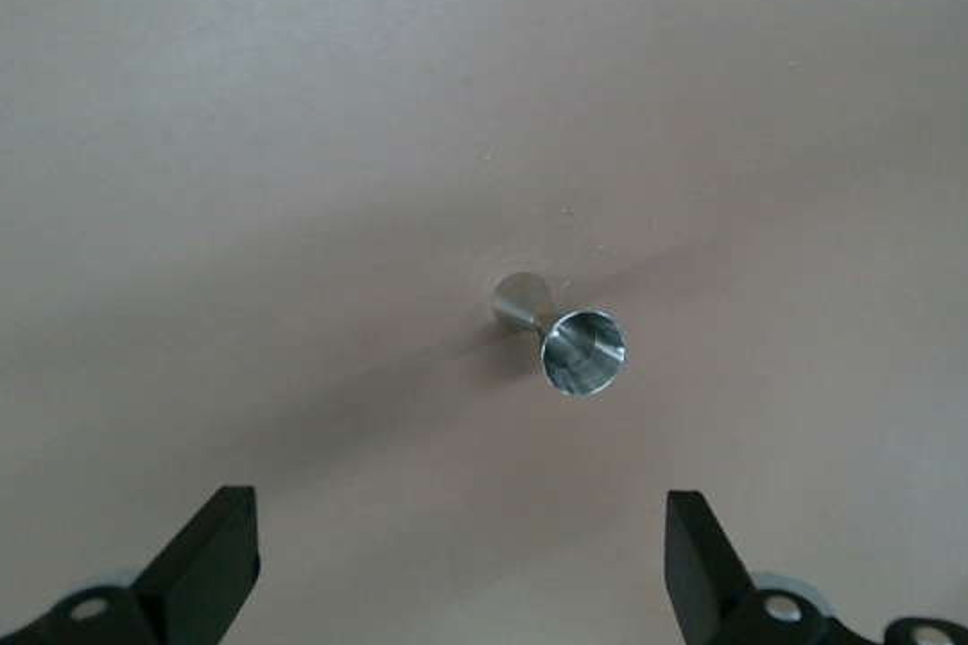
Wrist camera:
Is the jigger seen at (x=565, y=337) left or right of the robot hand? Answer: Right.
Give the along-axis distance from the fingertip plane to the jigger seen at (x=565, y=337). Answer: 8.9 inches.
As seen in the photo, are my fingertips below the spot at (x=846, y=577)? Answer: No.
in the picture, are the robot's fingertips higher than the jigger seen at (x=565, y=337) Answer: No.
